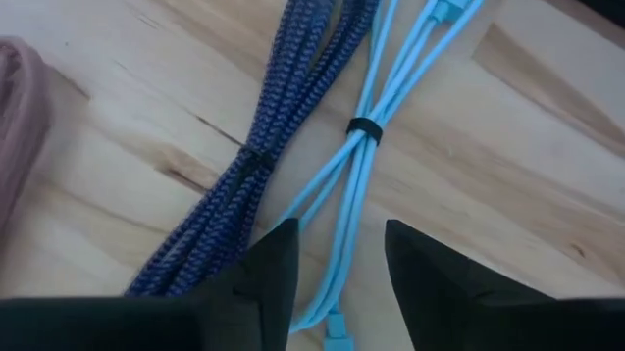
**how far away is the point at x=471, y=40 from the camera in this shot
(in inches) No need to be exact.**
About 5 in

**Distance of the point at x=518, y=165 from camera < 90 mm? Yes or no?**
No

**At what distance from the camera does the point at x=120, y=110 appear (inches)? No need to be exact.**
About 5 in

